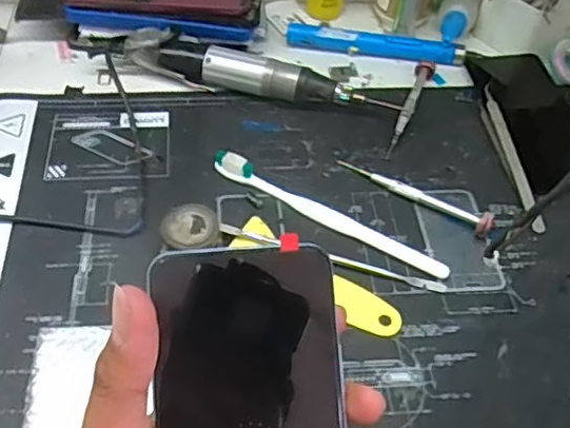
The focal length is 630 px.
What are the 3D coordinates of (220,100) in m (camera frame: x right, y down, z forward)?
(-0.055, -0.098, 0.545)

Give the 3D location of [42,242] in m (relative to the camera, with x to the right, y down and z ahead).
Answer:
(-0.168, 0.020, 0.432)

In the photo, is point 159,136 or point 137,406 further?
point 159,136

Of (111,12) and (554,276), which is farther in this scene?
(111,12)

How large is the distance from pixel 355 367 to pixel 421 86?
28.4 cm

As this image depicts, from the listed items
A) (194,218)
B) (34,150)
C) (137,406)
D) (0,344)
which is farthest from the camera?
(34,150)

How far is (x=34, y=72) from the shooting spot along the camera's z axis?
558 millimetres

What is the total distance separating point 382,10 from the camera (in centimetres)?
63.7

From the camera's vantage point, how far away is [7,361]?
14.67 inches

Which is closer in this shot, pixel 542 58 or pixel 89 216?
pixel 89 216

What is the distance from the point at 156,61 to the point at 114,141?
0.09m

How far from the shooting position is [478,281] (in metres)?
0.44

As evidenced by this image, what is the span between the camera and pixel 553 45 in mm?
587

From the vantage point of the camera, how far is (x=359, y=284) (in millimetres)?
429

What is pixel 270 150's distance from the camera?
0.51 meters

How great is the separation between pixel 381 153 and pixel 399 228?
0.08 metres

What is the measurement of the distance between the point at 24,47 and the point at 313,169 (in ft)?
0.99

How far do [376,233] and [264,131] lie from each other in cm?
13.5

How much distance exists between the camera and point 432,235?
463mm

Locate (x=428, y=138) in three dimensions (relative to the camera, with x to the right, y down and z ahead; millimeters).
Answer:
(117, -62, 527)

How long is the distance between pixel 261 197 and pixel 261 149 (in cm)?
5.6

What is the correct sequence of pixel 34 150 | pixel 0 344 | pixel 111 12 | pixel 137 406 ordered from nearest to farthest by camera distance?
pixel 137 406 → pixel 0 344 → pixel 34 150 → pixel 111 12

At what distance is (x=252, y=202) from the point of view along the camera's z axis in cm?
46.8
